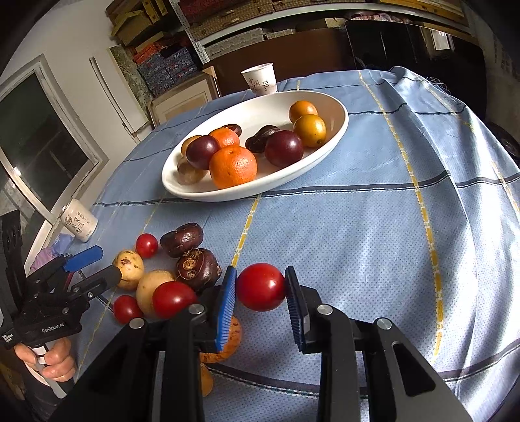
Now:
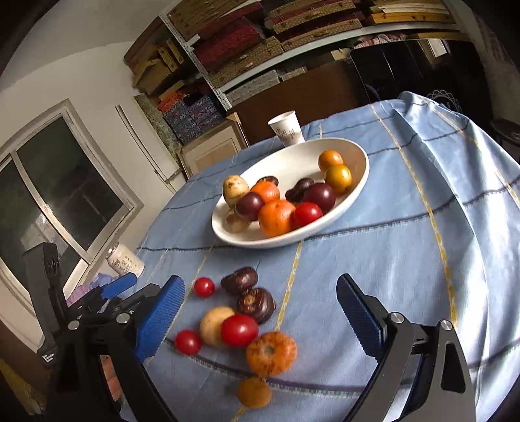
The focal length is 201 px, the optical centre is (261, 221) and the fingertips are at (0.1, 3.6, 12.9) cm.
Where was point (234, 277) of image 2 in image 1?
[174, 234]
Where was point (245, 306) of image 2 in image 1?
[184, 271]
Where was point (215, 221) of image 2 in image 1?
[166, 170]
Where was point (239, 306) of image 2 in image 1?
[177, 271]
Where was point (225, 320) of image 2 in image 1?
[158, 287]
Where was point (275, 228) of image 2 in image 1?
[226, 178]
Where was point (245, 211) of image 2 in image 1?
[195, 157]
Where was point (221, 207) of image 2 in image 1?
[175, 155]
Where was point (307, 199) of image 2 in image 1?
[269, 147]
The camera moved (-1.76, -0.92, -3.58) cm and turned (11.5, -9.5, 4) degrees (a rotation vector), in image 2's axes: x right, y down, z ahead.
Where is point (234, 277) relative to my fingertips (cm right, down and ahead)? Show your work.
In image 1: (174, 234)
Lens distortion: too large to triangulate
Depth by eye ~ 20.2 cm
Right of the camera ~ -2.8 cm
Down from the camera ~ 5.8 cm
Offset = (right, down, depth) - fingertips = (-2.8, 5.8, 20.2) - (0.1, 3.6, 12.9) = (-2.9, 2.2, 7.3) cm
Is that point where the fingertips would close? no
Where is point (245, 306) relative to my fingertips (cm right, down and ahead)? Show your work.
In image 1: (184, 271)
Lens distortion: too large to triangulate
Depth by eye ~ 17.9 cm
Right of the camera ~ -1.5 cm
Down from the camera ~ 8.2 cm
Offset = (right, down, depth) - fingertips = (-1.5, 8.2, 17.9) - (0.1, 3.6, 12.9) = (-1.6, 4.6, 5.0) cm
Is that point where the fingertips would close? no
